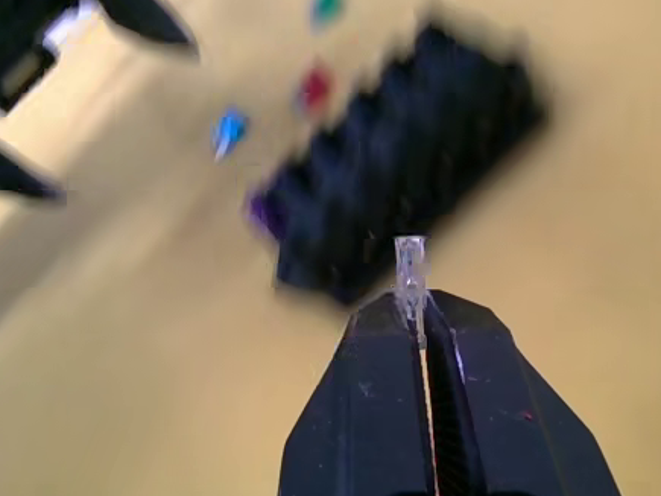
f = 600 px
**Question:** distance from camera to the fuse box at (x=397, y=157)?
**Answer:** ~19.6 centimeters

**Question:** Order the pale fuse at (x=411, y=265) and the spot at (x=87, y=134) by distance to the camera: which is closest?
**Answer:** The pale fuse at (x=411, y=265)

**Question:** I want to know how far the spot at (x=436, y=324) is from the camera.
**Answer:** ~8.3 centimeters

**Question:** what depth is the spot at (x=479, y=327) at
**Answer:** ~7.7 centimeters

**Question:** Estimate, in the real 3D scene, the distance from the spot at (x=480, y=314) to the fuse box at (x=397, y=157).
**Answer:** ~11.9 centimeters

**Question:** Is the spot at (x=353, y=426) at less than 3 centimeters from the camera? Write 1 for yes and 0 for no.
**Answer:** 0

